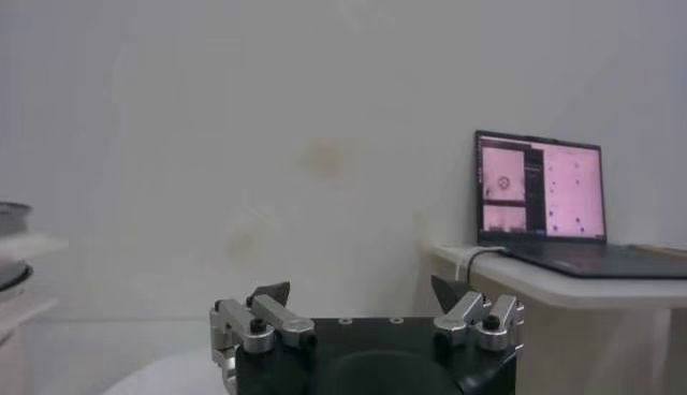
In camera coordinates, the surface at (27, 93) has a depth of 59.0 cm.
The camera's distance to the surface at (337, 85) comes out to 71.4 cm.
Along the camera's viewing axis, the surface at (283, 347) is 14.7 cm out.
